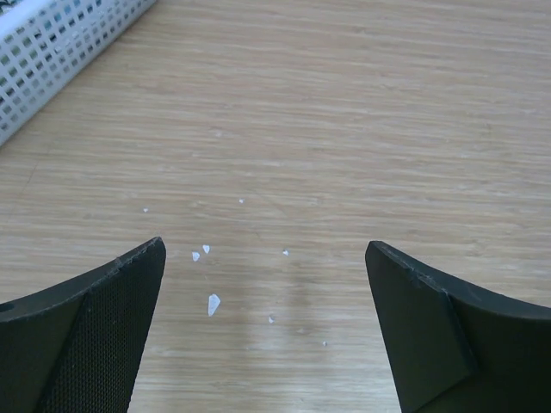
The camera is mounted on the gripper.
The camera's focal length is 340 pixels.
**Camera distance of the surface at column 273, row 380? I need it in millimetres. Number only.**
246

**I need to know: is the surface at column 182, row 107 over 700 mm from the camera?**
Nope

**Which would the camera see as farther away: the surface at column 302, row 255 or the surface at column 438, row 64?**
surface at column 438, row 64

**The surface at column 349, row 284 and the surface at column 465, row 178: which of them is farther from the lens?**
surface at column 465, row 178

